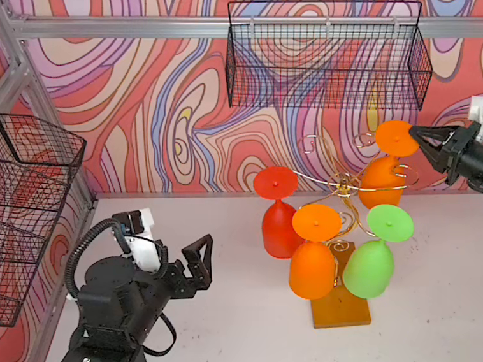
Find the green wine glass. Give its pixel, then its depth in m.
(367, 267), 0.800 m
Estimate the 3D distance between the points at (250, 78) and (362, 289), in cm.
54.0
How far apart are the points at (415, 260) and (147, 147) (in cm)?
71.7
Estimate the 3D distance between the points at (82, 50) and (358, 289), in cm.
74.8
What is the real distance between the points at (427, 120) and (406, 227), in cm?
50.1
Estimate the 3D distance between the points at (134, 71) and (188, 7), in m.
0.190
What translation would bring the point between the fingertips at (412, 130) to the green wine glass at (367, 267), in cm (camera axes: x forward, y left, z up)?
1.5, 7.2, -23.2
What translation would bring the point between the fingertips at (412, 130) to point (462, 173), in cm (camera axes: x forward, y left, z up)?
-4.9, -6.6, -8.0
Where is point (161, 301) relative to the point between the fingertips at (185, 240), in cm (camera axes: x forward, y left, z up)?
-10.6, 0.8, -8.2
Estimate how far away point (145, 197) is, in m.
1.274
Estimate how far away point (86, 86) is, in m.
1.033
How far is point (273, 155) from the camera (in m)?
1.198
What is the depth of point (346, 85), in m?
1.059
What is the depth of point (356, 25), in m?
0.905
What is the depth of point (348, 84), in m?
1.059
